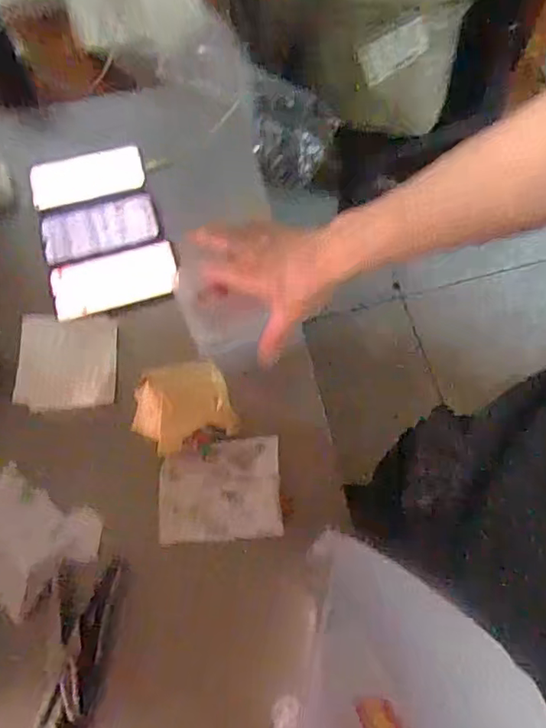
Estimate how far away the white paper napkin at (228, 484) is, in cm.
64.1
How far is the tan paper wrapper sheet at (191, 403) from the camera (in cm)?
65.4
